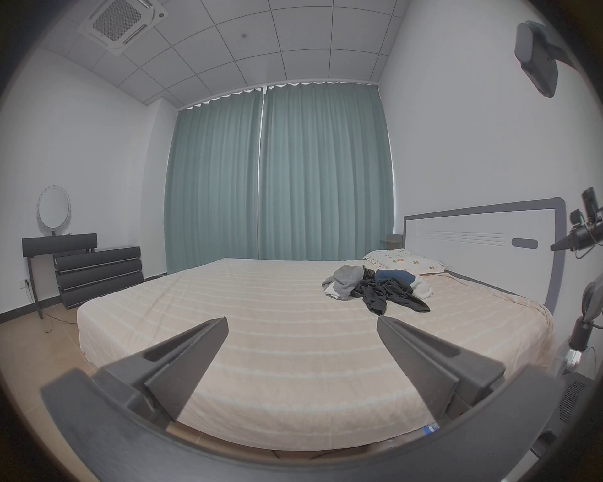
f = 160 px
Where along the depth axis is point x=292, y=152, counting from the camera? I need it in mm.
1902 mm
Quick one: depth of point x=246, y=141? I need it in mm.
1940 mm
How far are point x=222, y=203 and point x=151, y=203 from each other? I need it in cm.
120.1 cm
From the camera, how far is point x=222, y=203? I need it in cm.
202.3 cm
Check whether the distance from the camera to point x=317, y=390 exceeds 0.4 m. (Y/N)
N
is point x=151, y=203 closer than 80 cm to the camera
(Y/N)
N
